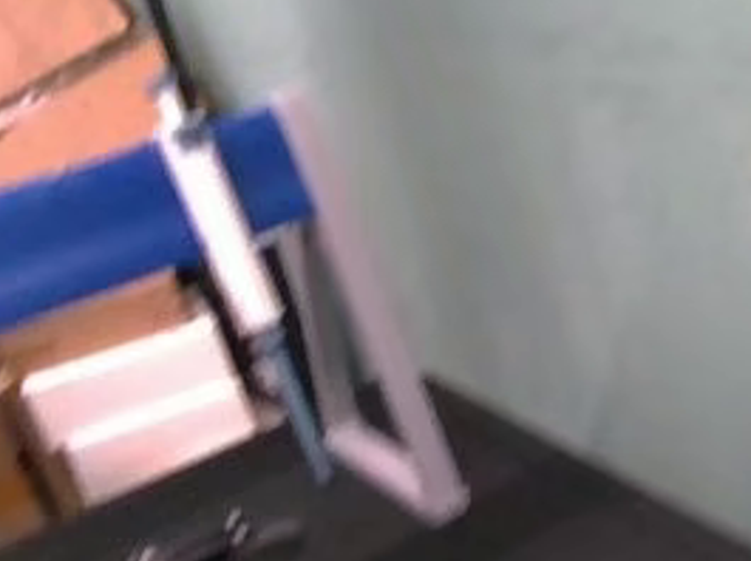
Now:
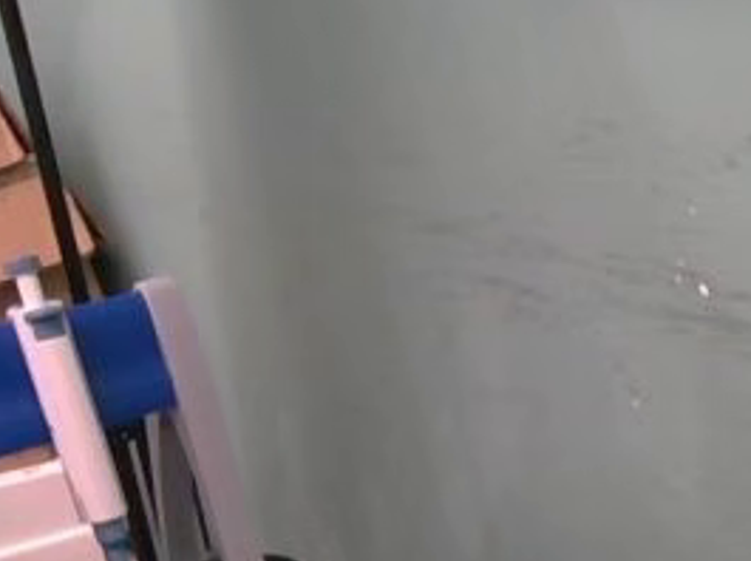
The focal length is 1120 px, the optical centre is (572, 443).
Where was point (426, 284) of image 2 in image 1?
[537, 102]
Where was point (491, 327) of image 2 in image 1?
[606, 137]
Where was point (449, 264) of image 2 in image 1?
[558, 77]
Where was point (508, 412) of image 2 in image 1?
[629, 223]
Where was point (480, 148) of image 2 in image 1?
out of view
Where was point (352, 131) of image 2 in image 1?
out of view
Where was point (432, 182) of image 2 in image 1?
out of view
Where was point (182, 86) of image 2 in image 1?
out of view
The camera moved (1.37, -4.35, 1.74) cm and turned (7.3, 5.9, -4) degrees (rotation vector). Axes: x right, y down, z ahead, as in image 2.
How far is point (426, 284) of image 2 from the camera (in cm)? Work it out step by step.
Match in image 1: (537, 102)
Lens distortion: small
With the camera's turn undone = (537, 102) rotated by (-7.3, -5.9, 4) degrees = (442, 245)
Parallax in y = 245 - 284 = -39 px
Pixels from centre = 245 - 443 = -198 px
Depth = (focal length · move down - pixels from centre · move ahead) / parallax = (1120 · (-4.35) - (-198) · 1.74) / (-39) = (-4872 - (-344.52)) / (-39) = -4527.48 / (-39) = 116.1 cm
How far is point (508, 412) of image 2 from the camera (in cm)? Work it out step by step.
Match in image 1: (629, 223)
Lens distortion: small
With the camera's turn undone = (629, 223) rotated by (-7.3, -5.9, 4) degrees = (524, 369)
Parallax in y = 369 - 412 = -43 px
Pixels from centre = 369 - 443 = -74 px
Depth = (focal length · move down - pixels from centre · move ahead) / parallax = (1120 · (-4.35) - (-74) · 1.74) / (-43) = (-4872 - (-128.76)) / (-43) = -4743.24 / (-43) = 110.3 cm
